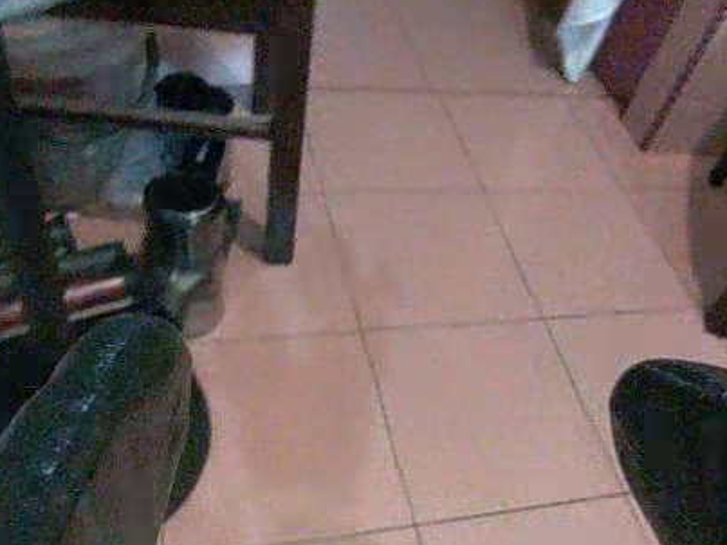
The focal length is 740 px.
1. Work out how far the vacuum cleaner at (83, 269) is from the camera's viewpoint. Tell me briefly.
Measured from the camera, the vacuum cleaner at (83, 269) is 89.2 centimeters away.
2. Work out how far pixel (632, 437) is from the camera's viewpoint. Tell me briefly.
Measured from the camera, pixel (632, 437) is 10.0 centimeters away.
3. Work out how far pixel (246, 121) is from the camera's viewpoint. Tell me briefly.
Measured from the camera, pixel (246, 121) is 86.8 centimeters away.
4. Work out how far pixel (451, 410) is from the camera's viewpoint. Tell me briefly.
Measured from the camera, pixel (451, 410) is 92.0 centimeters away.
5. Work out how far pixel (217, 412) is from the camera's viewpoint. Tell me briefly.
Measured from the camera, pixel (217, 412) is 86.3 centimeters away.
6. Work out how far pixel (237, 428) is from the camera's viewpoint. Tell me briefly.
Measured from the camera, pixel (237, 428) is 85.5 centimeters away.
